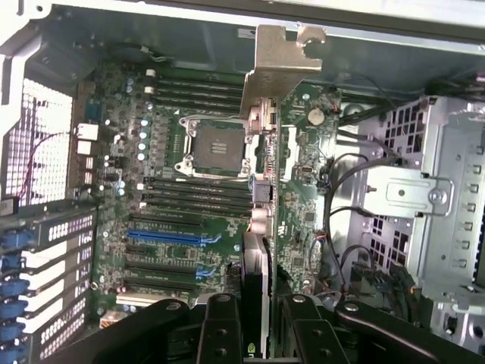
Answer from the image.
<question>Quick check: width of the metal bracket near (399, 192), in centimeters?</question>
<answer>4.7 centimeters</answer>
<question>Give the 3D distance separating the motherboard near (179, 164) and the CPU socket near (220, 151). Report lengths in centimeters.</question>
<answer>5.3 centimeters</answer>
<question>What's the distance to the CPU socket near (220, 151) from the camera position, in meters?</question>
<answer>0.367 meters</answer>
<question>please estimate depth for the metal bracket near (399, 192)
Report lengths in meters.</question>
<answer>0.292 meters</answer>
